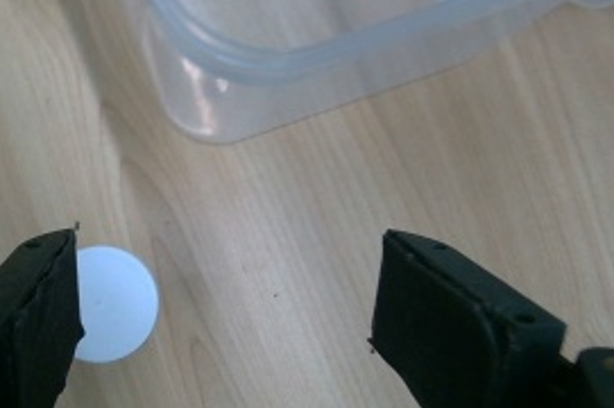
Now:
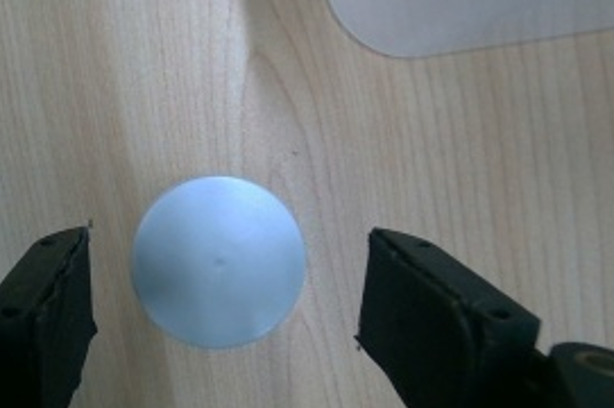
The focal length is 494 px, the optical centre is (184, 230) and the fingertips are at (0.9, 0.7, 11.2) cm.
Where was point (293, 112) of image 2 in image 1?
[159, 195]
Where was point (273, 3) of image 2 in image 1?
[129, 125]
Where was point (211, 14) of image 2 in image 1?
[88, 141]
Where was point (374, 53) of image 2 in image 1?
[207, 144]
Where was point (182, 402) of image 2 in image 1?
out of view
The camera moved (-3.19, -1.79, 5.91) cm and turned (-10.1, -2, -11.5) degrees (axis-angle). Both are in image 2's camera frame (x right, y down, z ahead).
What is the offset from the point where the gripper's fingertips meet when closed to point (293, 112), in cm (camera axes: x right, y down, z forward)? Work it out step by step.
Match in image 1: (159, 195)
Lens distortion: small
Without the rotation = (159, 195) rotated by (10.1, 2, 11.5) degrees = (192, 103)
Parallax in x = 192 - 293 = -101 px
Pixels from centre = 192 - 184 = 8 px
Depth = (focal length × move right - pixels from centre × move ahead) / parallax = (494 × (-3.19) - 8 × 5.91) / (-101) = (-1575.86 - 47.28) / (-101) = -1623.14 / (-101) = 16.1 cm
Right of the camera = (x - centre x) × depth / focal length = (293 - 184) × 16.1 / 494 = 3.6 cm
Down from the camera = (y - centre y) × depth / focal length = (112 - 230) × 16.1 / 494 = -3.8 cm
From the fingertips = (right, down, depth) - fingertips = (3.6, -3.8, 16.1) - (0.9, 0.7, 11.2) = (2.7, -4.5, 4.9) cm
Between the fingers? no
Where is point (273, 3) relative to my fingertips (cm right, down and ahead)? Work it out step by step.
Match in image 1: (129, 125)
Lens distortion: small
Without the rotation = (129, 125) rotated by (10.1, 2, 11.5) degrees = (176, 23)
Parallax in x = 176 - 273 = -97 px
Pixels from centre = 176 - 184 = -8 px
Depth = (focal length × move right - pixels from centre × move ahead) / parallax = (494 × (-3.19) - (-8) × 5.91) / (-97) = (-1575.86 - (-47.28)) / (-97) = -1528.58 / (-97) = 15.8 cm
Right of the camera = (x - centre x) × depth / focal length = (273 - 184) × 15.8 / 494 = 2.8 cm
Down from the camera = (y - centre y) × depth / focal length = (3 - 230) × 15.8 / 494 = -7.3 cm
From the fingertips = (right, down, depth) - fingertips = (2.8, -7.3, 15.8) - (0.9, 0.7, 11.2) = (1.9, -8.0, 4.6) cm
Between the fingers? no
